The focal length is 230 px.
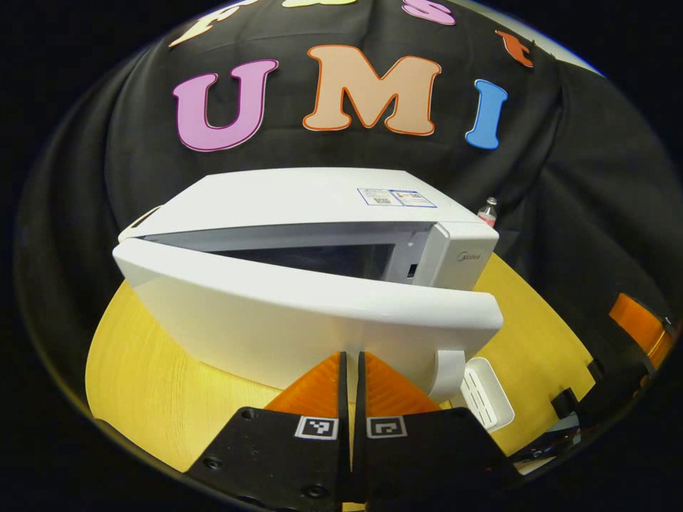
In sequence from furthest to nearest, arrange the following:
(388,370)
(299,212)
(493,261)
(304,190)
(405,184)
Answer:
(493,261), (405,184), (304,190), (299,212), (388,370)

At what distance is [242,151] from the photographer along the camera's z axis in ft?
1.60

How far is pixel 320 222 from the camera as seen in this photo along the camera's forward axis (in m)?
0.18

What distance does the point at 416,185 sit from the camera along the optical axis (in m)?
0.30

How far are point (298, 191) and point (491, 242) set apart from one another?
21.8cm

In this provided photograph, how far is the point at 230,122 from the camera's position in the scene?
0.43 m

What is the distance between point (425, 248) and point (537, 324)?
414 millimetres

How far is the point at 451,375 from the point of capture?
11.4cm

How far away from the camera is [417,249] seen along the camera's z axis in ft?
0.72

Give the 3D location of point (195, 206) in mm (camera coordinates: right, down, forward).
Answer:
(-160, -62, 206)

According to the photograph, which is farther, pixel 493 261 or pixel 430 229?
pixel 493 261

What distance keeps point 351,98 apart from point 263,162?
285 mm

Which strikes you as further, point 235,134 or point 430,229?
point 235,134

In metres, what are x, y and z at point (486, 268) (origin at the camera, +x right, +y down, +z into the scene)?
(0.391, 0.036, 0.522)

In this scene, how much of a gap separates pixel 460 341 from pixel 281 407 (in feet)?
0.36

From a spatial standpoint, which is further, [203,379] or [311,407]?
[203,379]

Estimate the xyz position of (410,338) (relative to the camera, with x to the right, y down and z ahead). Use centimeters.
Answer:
(4.0, 5.4, 11.9)

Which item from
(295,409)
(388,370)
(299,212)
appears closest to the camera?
(295,409)

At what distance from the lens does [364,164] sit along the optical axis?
544mm

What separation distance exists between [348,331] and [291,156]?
1.743 ft

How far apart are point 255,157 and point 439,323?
0.58 metres

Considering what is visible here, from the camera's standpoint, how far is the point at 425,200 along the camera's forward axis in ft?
0.80

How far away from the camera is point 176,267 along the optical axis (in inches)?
4.86
